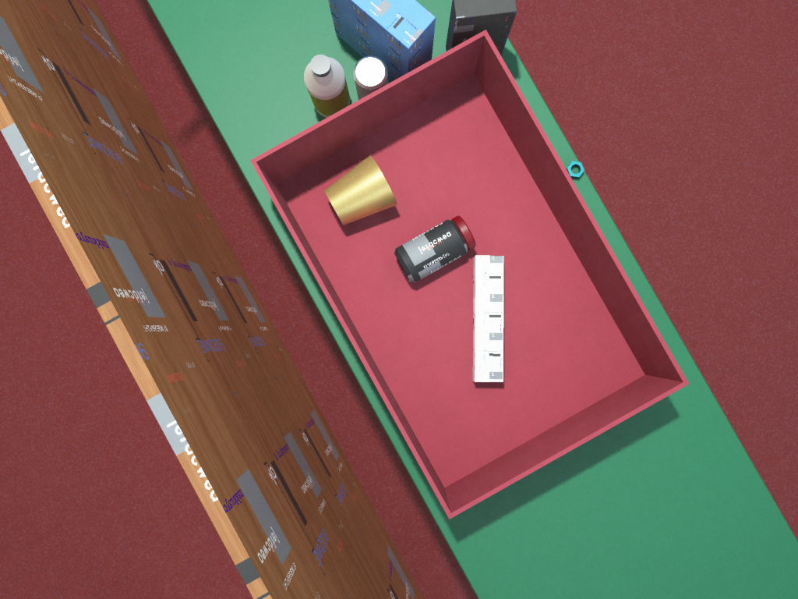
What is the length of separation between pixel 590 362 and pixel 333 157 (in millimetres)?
557

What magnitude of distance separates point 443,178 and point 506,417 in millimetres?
419

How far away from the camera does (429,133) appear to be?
4.054 feet

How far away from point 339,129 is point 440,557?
1239 millimetres

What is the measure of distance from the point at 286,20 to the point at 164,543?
1.374 m

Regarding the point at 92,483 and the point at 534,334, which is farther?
the point at 92,483

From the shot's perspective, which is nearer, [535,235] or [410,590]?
[535,235]

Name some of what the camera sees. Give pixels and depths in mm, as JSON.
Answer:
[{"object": "box", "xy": [480, 20], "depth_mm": 1064}, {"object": "cup", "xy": [361, 193], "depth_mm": 1147}]

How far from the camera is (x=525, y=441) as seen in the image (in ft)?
3.980

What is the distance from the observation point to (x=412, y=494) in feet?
6.268

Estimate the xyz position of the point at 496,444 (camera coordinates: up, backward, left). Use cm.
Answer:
(-24.3, -121.3, -16.3)

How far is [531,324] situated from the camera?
1221 millimetres

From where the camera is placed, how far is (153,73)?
196.2 centimetres

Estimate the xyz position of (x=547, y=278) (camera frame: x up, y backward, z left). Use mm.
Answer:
(35, -1224, -252)

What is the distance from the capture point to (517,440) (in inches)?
47.76

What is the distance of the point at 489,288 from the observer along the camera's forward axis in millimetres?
1188

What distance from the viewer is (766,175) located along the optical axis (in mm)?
1937

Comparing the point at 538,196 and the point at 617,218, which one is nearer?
the point at 538,196
